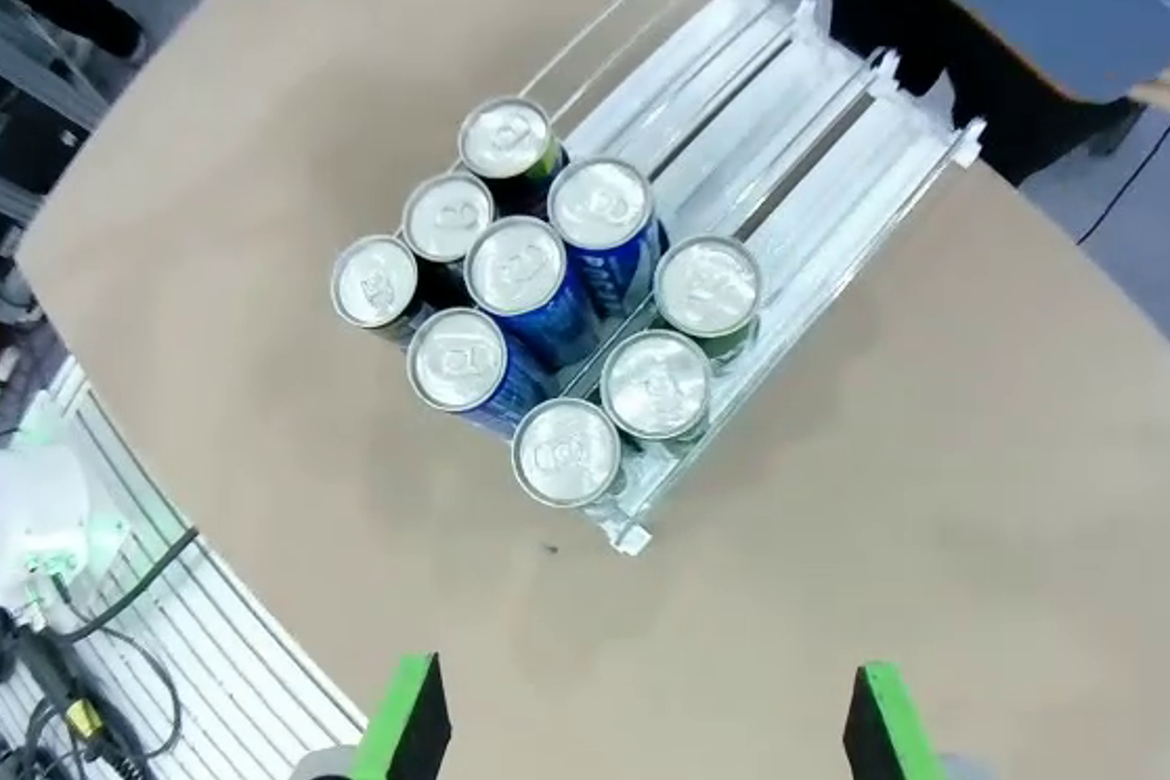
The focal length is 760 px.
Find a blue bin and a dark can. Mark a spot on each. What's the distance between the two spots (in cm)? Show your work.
Blue bin: at (1099, 17), depth ≈ 20.6 cm
Dark can: at (521, 275), depth ≈ 35.9 cm
Difference in the image plane ≈ 23.9 cm
Depth difference = 35.9 - 20.6 = 15.3 cm
Straight-line distance = √(difference in the image plane² + depth difference²) = √(23.9² + 15.3²) = 28.4 cm
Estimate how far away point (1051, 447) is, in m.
0.460
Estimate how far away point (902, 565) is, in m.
0.468
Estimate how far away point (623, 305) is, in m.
0.452
